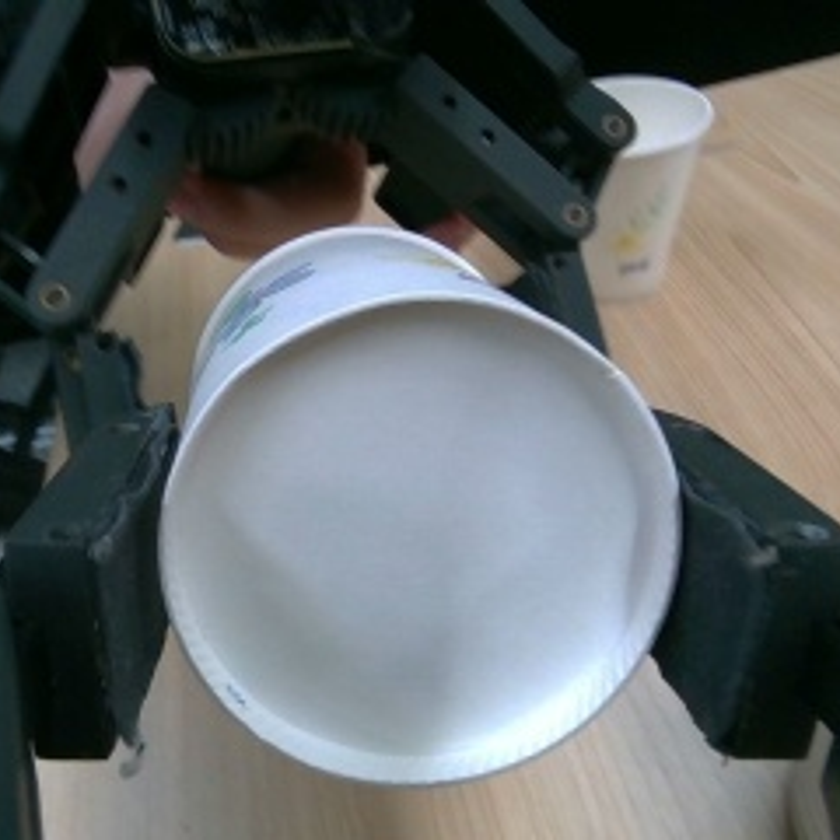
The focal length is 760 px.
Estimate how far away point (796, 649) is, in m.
0.071
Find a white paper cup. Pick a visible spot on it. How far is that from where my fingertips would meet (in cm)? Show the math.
Where the fingertips would meet: at (391, 463), depth ≈ 11.2 cm
White paper cup: at (421, 498), depth ≈ 7.7 cm
Forward = object depth − fingertip depth = 7.7 − 11.2 = -3.5 cm
Right of the fingertips ≈ 0.0 cm
Down from the fingertips ≈ 0.2 cm
Straight-line distance = √(forward² + right² + down²) = √((-3.5)² + 0.0² + 0.2²) = 3.5 cm
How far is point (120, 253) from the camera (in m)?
0.142
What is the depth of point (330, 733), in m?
0.081
